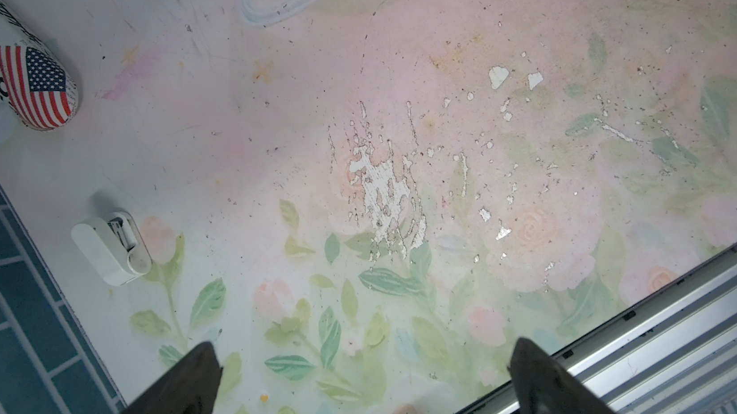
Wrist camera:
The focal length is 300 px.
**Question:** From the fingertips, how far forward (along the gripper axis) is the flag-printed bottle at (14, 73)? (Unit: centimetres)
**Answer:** 21.5

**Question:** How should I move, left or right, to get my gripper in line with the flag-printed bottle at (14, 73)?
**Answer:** left

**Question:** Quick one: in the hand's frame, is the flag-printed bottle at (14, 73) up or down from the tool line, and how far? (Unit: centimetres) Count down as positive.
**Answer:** -4.3

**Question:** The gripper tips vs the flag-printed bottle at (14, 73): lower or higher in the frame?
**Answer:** lower

